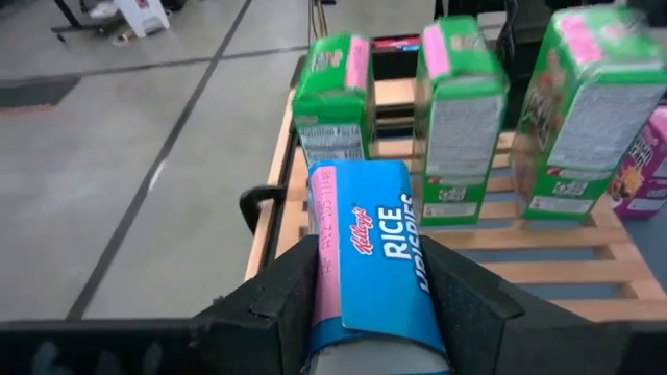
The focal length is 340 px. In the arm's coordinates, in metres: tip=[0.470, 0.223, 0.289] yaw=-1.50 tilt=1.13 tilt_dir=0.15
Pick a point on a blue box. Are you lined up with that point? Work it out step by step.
Blue box: at (371, 255)
Where the gripper would land if lowered vertically: (367, 249)
Gap right in the image ~ 0.002 m
Gap up in the image ~ -0.012 m
Image right, in the arm's axes = (cos(yaw), sin(yaw)) = (cos(-1.50), sin(-1.50)) = (0.071, -0.997)
Image up, in the arm's axes = (-sin(yaw), cos(yaw)) = (0.997, 0.071)
Move = gap right * image right + gap up * image up = 0.002 * (0.071, -0.997) + (-0.012) * (0.997, 0.071) = (-0.012, -0.003) m
Target = tip + move = (0.470, 0.223) + (-0.012, -0.003) = (0.458, 0.220) m
Length of the move = sqrt((-0.012)**2 + (-0.003)**2) = 0.012 m
Lined up (within 0.02 m)? 0.012 < 0.02, so yes
